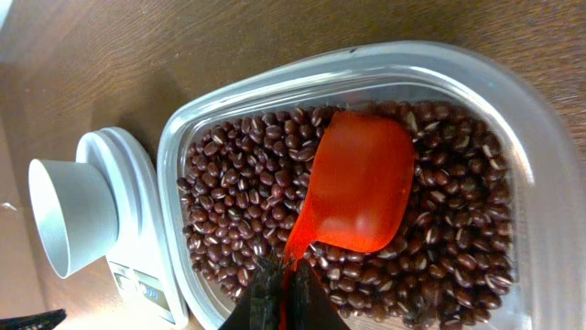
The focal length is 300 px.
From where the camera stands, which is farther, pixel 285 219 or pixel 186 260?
pixel 186 260

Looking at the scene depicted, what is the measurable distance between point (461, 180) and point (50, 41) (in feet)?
2.003

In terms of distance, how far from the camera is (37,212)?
0.327m

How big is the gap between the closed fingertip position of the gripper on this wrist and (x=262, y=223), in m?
0.040

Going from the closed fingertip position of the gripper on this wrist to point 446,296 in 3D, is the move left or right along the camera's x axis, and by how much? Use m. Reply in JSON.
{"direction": "right", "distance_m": 0.056}

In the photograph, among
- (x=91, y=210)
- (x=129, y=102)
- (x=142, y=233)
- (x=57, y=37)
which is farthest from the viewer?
(x=57, y=37)

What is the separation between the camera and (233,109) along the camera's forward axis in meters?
0.124

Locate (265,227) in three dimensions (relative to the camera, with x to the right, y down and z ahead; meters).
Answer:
(-0.011, 0.028, 0.131)

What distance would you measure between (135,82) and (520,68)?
0.325 metres

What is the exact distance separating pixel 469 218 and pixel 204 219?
0.370ft

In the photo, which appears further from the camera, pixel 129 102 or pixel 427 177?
pixel 129 102

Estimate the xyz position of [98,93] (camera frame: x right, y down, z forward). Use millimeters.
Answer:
(-248, -91, 382)

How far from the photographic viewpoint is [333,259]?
0.393 feet

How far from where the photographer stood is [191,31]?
0.240 metres

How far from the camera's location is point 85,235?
268 millimetres

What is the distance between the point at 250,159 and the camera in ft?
0.429

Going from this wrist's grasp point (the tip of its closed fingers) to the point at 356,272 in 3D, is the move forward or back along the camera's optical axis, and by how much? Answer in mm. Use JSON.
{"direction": "forward", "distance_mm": 22}

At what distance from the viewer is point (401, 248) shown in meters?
0.108

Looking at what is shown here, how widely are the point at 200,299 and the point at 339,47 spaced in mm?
153

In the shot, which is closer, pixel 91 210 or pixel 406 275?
pixel 406 275

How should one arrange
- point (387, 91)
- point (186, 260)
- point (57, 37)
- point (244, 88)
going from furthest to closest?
point (57, 37) → point (186, 260) → point (244, 88) → point (387, 91)

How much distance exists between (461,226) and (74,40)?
508mm

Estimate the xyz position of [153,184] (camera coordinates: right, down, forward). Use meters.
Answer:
(-0.137, 0.020, 0.296)

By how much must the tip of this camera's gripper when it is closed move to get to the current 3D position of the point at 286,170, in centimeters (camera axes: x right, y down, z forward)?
(-0.2, -3.2, 2.8)

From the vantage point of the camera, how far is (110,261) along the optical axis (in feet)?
1.258

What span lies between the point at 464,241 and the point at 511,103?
0.181 ft

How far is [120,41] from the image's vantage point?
1.054ft
